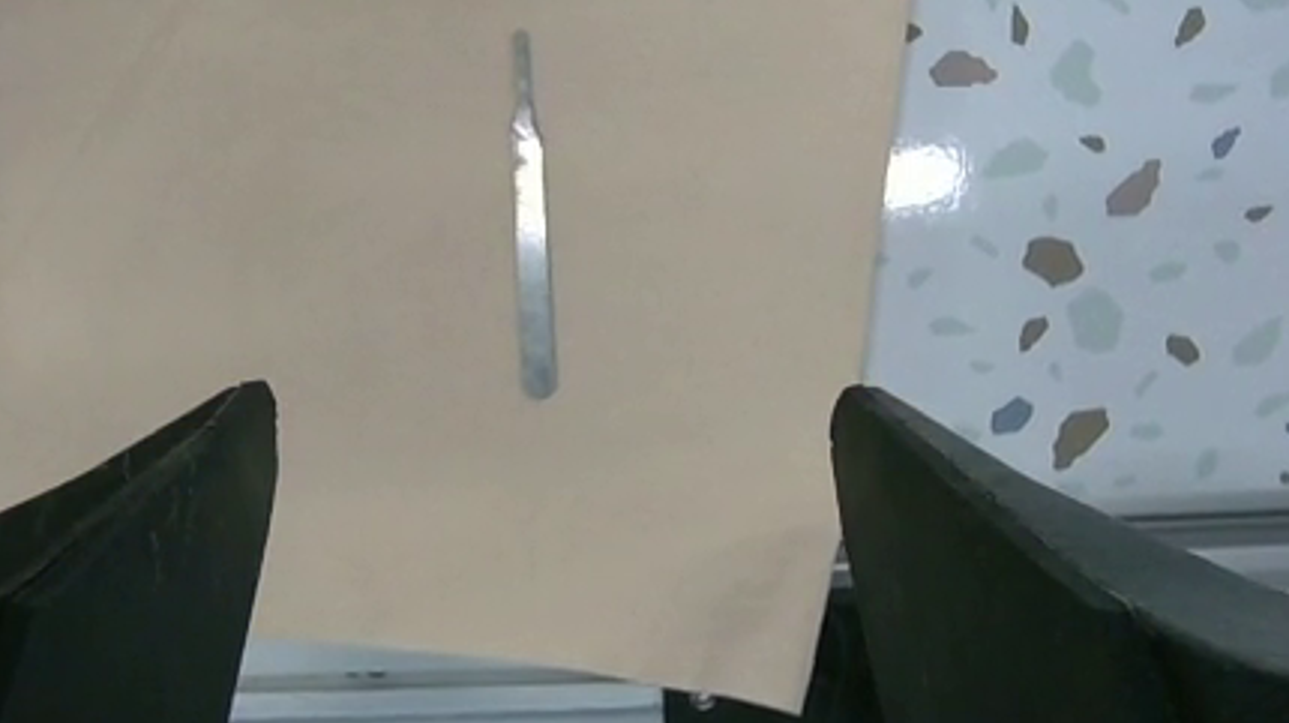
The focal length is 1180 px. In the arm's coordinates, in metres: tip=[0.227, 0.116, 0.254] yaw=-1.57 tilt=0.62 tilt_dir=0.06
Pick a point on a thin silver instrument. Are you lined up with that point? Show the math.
Thin silver instrument: pixel (529, 151)
Going straight down, the gripper lands at: (593, 141)
Gap right in the picture ≈ -0.021 m
Gap up in the picture ≈ -0.004 m
Picture right, in the arm's axes = (cos(yaw), sin(yaw)) = (cos(-1.57), sin(-1.57)) = (0.001, -1.000)
Picture up, in the arm's axes = (-sin(yaw), cos(yaw)) = (1.000, 0.001)
Move = gap right × picture right + gap up × picture up = -0.021 × (0.001, -1.000) + (-0.004) × (1.000, 0.001) = (-0.004, 0.021) m
Goal = tip + move = (0.227, 0.116) + (-0.004, 0.021) = (0.223, 0.137) m
Distance to move = √((-0.004)² + 0.021²) = 0.021 m
Lined up (within 0.02 m)? 0.021 ≥ 0.02, so no
